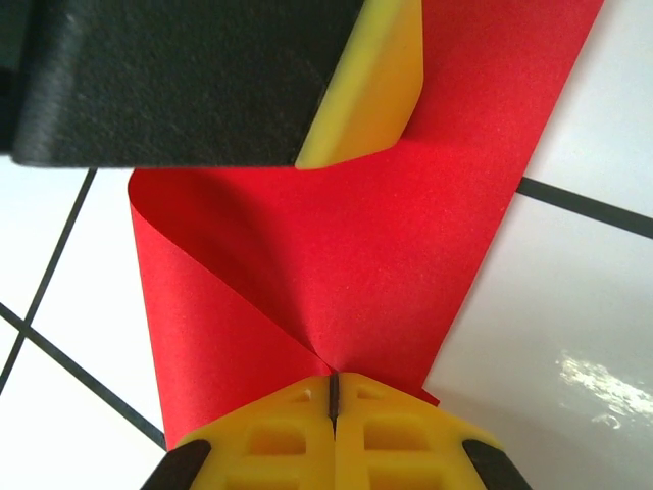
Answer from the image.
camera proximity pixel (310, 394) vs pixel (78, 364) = pixel (310, 394)
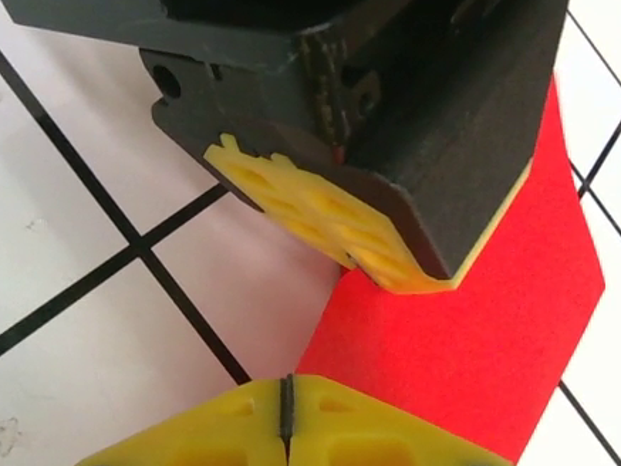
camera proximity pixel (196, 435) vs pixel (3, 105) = pixel (196, 435)
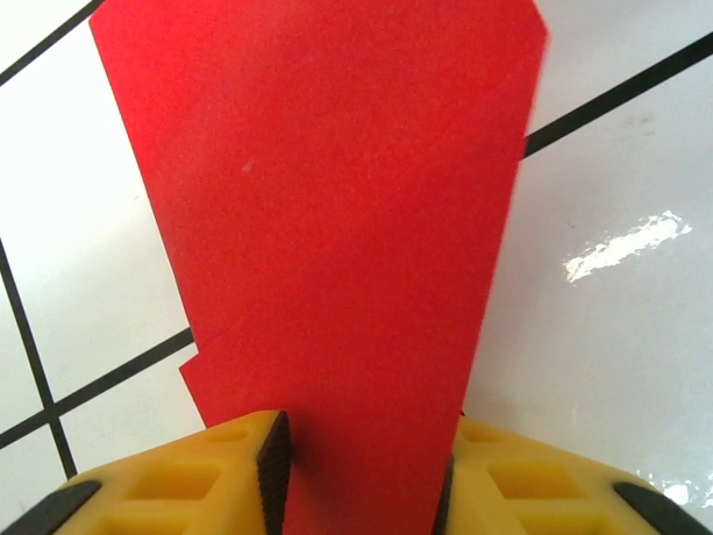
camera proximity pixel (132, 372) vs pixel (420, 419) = pixel (420, 419)
